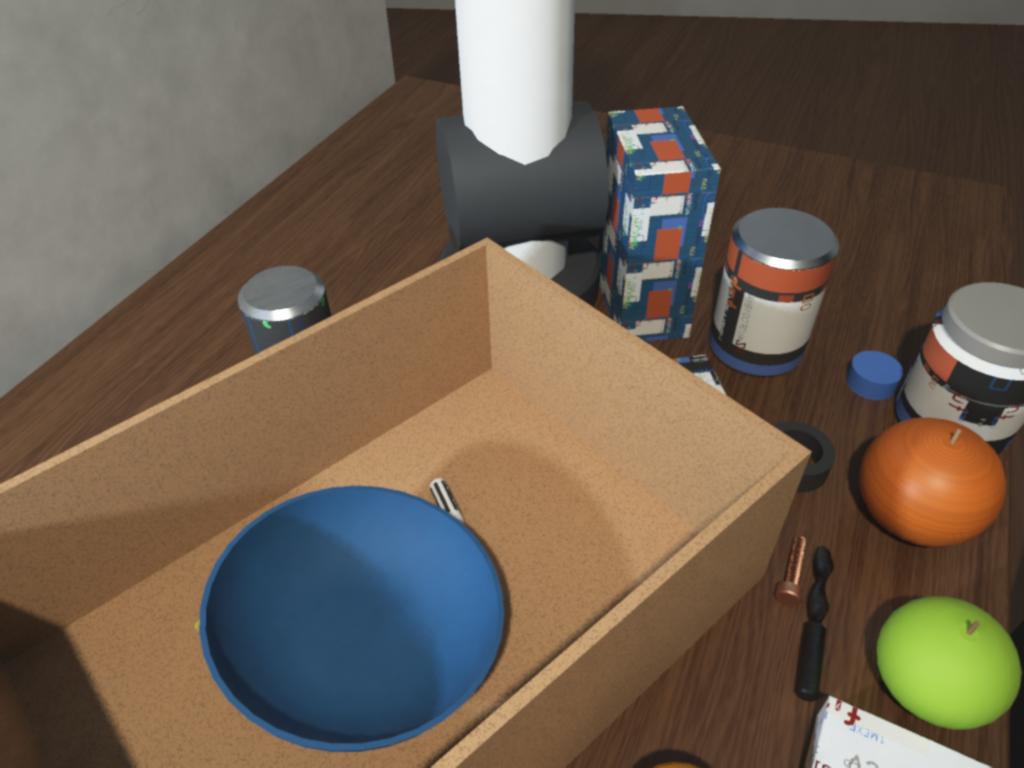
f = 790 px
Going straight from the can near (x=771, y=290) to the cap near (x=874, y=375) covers eleven centimetres.
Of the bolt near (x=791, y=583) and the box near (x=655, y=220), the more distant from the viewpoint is the box.
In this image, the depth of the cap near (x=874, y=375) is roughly fifty-nine centimetres.
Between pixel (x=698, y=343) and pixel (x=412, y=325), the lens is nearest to pixel (x=412, y=325).
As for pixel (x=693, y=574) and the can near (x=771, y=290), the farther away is the can near (x=771, y=290).
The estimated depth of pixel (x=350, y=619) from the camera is forty-four centimetres.
